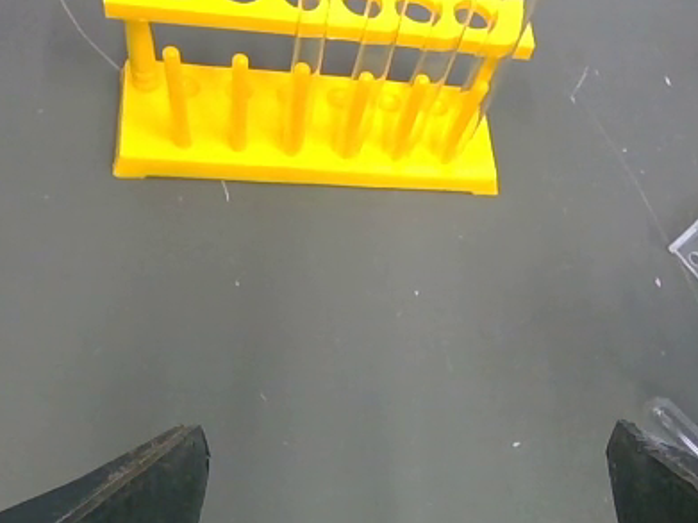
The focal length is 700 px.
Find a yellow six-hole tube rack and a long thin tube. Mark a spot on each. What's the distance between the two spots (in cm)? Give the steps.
Yellow six-hole tube rack: at (234, 120), depth ≈ 39.8 cm
Long thin tube: at (313, 16), depth ≈ 36.3 cm
Gap across the image ≈ 6.5 cm
Depth gap = 39.8 - 36.3 = 3.5 cm
Total distance = sqrt(gap across the image^2 + depth gap^2) = sqrt(6.5^2 + 3.5^2) = 7.4 cm
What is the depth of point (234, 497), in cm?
35.2
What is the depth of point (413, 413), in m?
0.391
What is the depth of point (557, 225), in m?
0.463
